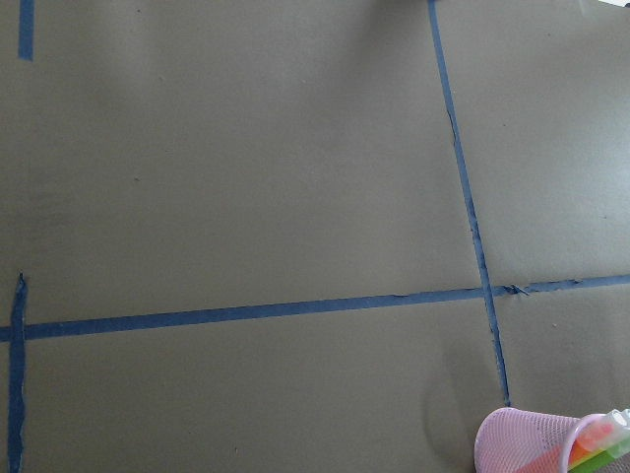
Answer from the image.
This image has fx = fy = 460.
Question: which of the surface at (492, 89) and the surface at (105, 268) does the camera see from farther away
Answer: the surface at (492, 89)

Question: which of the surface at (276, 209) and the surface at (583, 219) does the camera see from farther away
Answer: the surface at (583, 219)

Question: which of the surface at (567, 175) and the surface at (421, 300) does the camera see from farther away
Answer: the surface at (567, 175)

